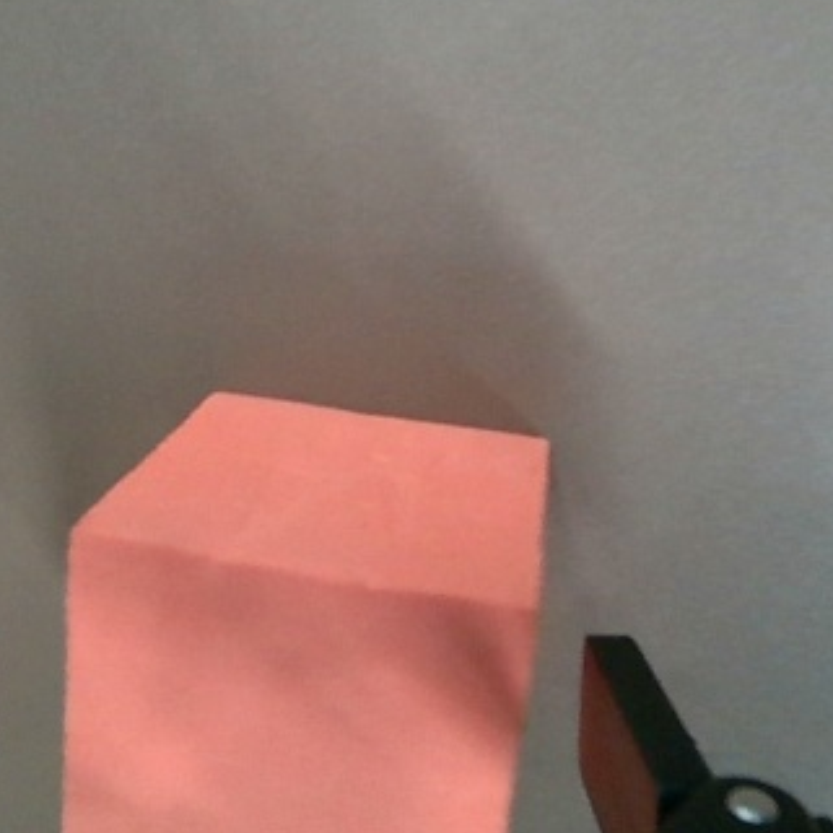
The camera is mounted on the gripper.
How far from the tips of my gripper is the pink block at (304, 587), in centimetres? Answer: About 4.5 cm from the pink block at (304, 587).
